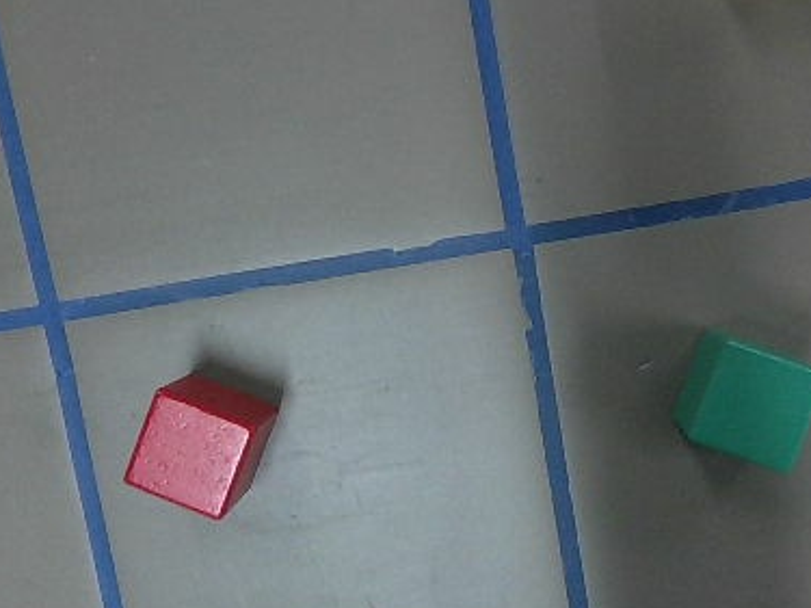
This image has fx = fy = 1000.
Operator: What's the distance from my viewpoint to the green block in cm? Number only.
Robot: 45.1
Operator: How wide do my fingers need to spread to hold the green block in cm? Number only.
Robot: 5.8
